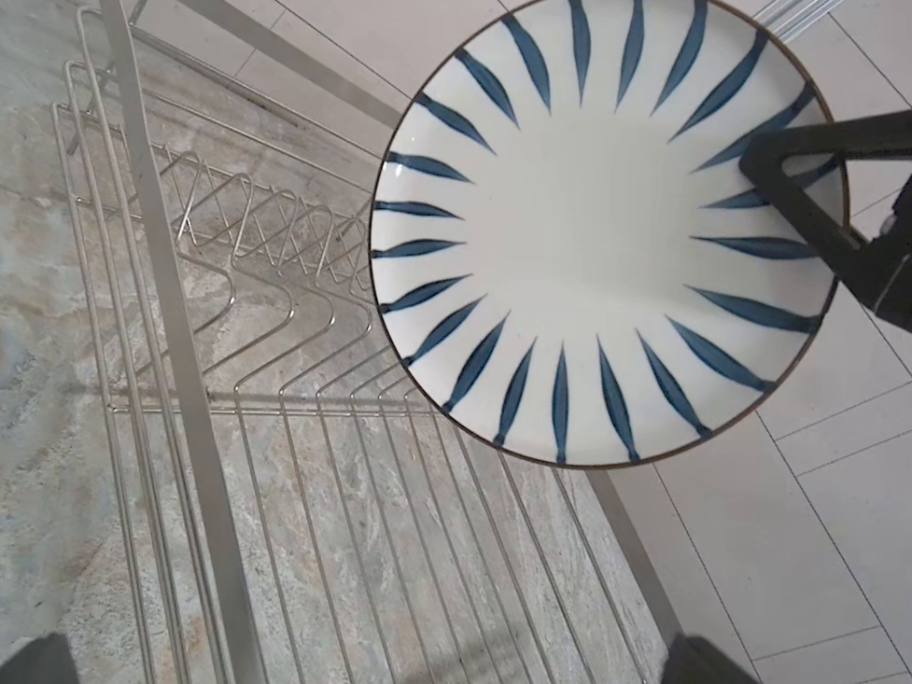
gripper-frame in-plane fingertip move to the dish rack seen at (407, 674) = 1.0 in right and 9.5 in down
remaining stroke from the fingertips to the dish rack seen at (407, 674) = 6.7 in
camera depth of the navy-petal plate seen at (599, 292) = 11.1 in
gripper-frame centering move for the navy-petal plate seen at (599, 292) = 4.3 in right and 1.2 in down
